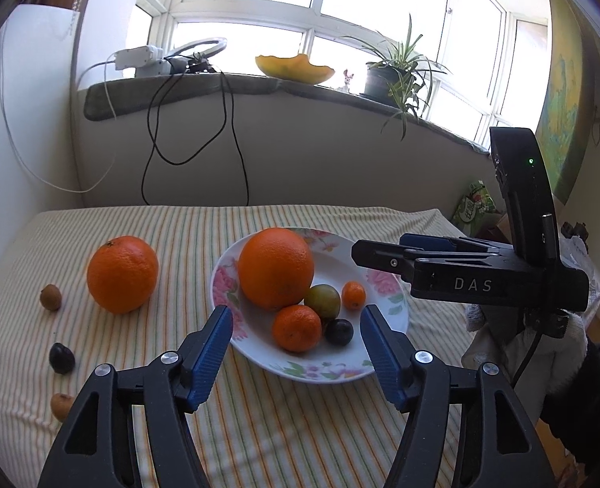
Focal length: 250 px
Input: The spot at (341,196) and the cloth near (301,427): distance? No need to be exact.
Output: I get 22 in.
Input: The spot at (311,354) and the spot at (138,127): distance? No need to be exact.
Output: I get 20 in.
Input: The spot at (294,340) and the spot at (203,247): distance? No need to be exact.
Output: I get 6 in.
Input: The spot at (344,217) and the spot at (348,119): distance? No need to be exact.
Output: I get 11 in.
